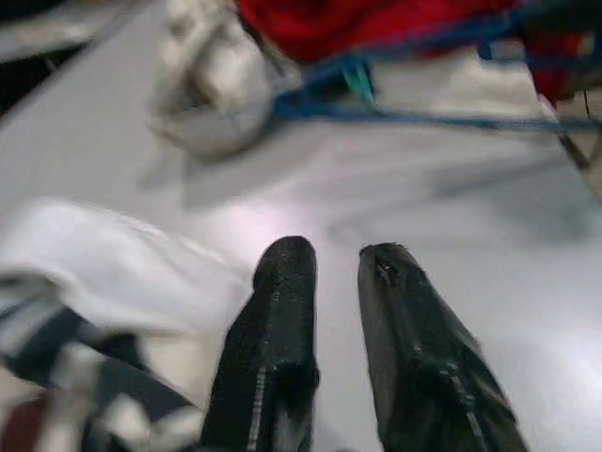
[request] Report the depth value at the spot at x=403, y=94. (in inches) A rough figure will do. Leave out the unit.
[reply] 14
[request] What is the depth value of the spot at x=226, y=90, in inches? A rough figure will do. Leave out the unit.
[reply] 14
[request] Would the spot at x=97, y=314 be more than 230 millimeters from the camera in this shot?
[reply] No
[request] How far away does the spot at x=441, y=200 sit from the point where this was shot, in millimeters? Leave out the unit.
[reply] 266
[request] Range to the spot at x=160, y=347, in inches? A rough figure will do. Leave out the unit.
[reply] 6
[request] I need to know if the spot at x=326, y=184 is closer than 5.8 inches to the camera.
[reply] No
